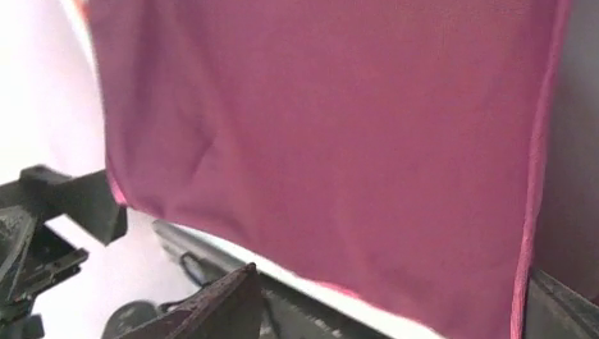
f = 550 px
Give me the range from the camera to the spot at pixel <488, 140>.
21.6 cm

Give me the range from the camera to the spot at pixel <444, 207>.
25.8 cm

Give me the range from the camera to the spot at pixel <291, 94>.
33.9 cm

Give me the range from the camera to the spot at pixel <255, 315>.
14.0 cm

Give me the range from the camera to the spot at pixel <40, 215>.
50.3 cm

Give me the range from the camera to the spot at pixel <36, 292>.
47.1 cm

